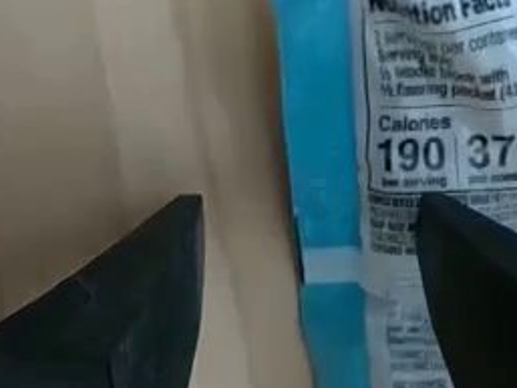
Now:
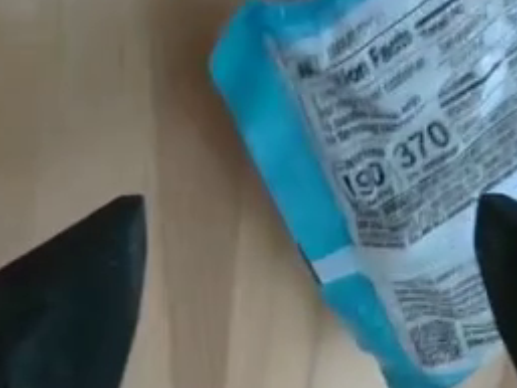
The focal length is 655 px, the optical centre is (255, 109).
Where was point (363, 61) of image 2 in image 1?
moved
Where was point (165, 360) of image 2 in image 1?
out of view
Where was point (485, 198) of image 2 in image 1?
on the gripper
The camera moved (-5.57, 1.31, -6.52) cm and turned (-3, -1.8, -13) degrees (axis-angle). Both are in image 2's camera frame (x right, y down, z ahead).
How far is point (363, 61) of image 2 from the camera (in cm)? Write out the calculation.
Match in image 1: it moved, so can't triangulate
Depth: about 13.1 cm
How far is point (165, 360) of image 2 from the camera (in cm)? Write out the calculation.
Match in image 1: out of view, so can't triangulate
Depth: about 15.5 cm
